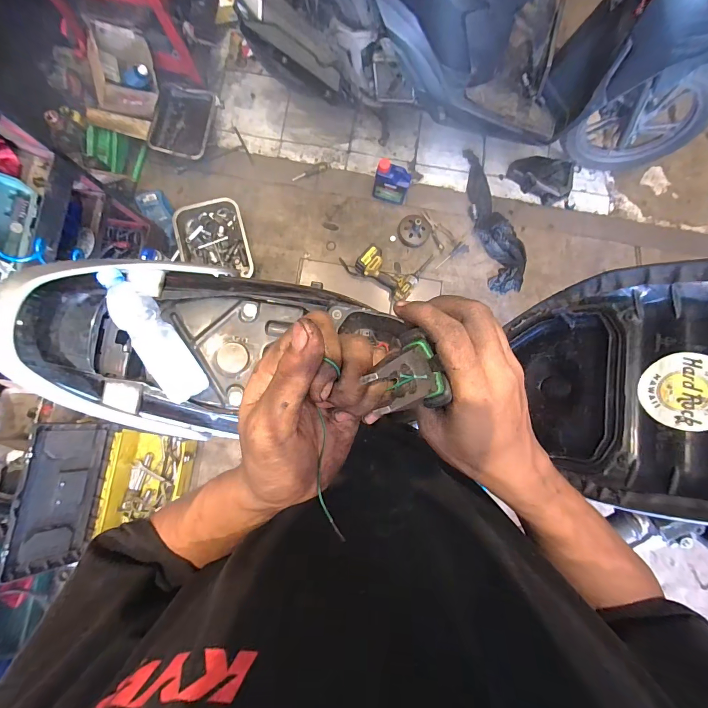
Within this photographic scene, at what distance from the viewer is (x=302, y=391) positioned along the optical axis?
17.9cm

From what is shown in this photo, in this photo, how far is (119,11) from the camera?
54.20 inches

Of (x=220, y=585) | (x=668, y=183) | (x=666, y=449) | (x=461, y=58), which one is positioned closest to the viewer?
(x=220, y=585)

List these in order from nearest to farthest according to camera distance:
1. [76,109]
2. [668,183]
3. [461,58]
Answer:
[461,58]
[76,109]
[668,183]

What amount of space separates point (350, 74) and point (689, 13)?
40.74 inches

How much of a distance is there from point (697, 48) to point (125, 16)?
2052 millimetres

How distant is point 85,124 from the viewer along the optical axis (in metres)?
1.436

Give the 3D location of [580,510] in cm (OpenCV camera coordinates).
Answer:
(17.8, 12.3, 27.1)

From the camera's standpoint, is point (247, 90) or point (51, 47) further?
point (247, 90)

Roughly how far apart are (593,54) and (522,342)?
125.6 centimetres

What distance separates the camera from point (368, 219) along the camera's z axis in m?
1.540

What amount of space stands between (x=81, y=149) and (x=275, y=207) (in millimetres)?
801

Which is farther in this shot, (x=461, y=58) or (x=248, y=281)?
(x=461, y=58)

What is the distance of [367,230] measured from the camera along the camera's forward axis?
153.1 cm

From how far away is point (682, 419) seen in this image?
42.6 cm

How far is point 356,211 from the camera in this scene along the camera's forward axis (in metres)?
1.557

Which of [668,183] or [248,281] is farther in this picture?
[668,183]

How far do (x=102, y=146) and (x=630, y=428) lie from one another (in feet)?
6.413

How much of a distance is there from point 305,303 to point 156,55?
1.515 metres

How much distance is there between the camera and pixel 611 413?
0.473 metres

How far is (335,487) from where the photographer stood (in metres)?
0.301

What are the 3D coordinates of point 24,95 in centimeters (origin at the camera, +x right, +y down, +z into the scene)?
(-123.8, -97.0, 129.4)

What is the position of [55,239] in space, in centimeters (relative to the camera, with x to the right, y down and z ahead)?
(-82.8, -31.9, 95.7)
